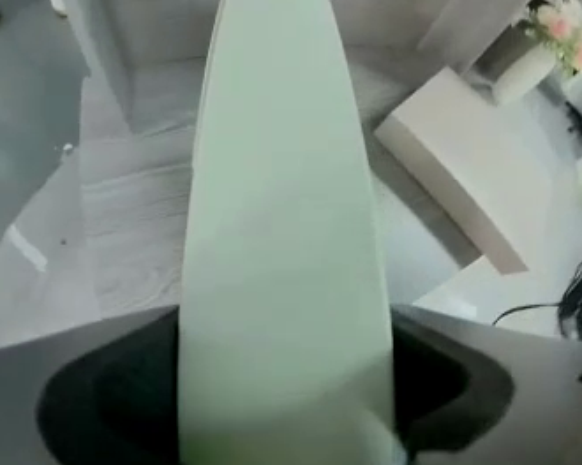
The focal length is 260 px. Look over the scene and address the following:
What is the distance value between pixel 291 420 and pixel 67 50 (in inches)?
55.72

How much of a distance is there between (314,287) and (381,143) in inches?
14.19

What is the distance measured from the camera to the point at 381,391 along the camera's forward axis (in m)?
0.079

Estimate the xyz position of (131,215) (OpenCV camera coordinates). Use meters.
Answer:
(-0.183, -0.014, 0.278)

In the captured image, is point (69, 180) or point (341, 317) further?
point (69, 180)

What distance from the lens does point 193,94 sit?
332mm

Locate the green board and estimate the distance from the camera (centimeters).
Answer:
[281,206], 9.7 centimeters

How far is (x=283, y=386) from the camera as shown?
8.1 cm

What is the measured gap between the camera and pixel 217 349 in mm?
87

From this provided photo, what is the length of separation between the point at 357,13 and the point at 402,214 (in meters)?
0.355

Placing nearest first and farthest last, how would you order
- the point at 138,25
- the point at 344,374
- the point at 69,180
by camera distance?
1. the point at 344,374
2. the point at 138,25
3. the point at 69,180

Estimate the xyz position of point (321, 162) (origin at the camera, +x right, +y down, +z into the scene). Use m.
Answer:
(0.012, -0.026, 0.098)

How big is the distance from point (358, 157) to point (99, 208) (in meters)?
0.303

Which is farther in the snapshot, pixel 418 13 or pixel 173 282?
pixel 418 13

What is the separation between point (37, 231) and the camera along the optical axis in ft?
2.381

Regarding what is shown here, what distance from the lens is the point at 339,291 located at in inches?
3.50

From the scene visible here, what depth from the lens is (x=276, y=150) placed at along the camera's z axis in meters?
0.100

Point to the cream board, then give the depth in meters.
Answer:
(466, 171), 0.339 meters

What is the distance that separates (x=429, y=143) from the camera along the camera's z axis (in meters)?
0.335
